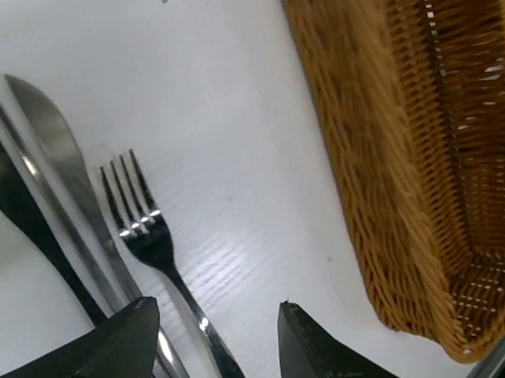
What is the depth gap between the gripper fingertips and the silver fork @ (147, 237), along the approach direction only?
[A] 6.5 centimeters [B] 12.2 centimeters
A
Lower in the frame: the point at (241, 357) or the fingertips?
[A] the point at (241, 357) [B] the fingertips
A
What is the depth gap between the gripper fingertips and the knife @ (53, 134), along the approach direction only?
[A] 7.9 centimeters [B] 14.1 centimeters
A
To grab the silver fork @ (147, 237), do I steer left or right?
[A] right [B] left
B
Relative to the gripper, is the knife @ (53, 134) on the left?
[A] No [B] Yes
B
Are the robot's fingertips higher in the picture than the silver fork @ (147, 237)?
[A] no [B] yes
A
